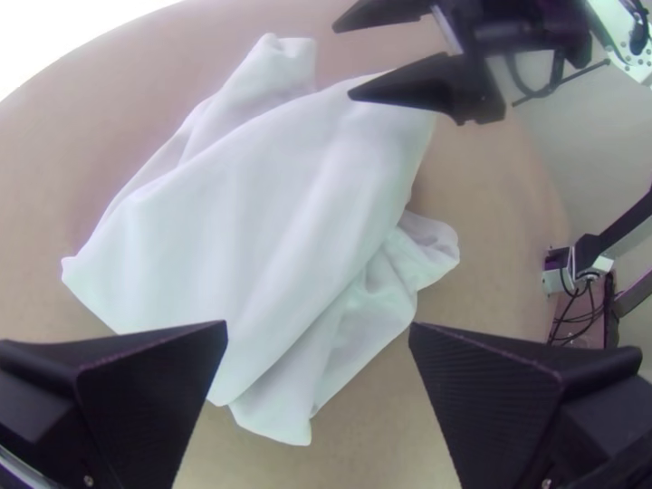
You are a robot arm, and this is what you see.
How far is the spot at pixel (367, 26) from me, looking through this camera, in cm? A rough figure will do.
22 centimeters
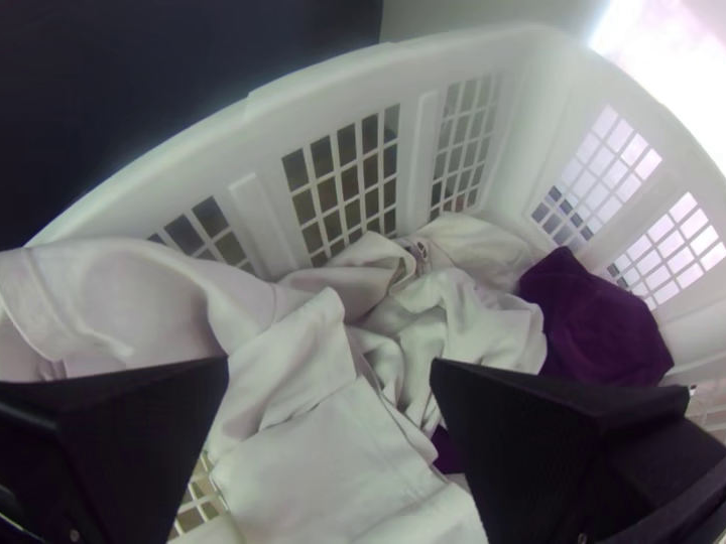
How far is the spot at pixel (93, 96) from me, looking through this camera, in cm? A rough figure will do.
46 centimeters
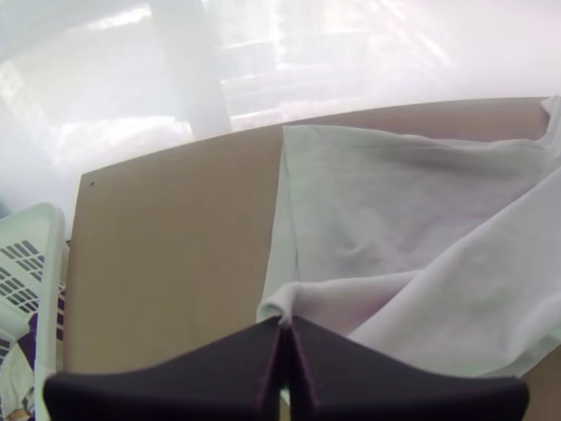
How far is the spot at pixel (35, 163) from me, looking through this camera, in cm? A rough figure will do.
65 centimeters
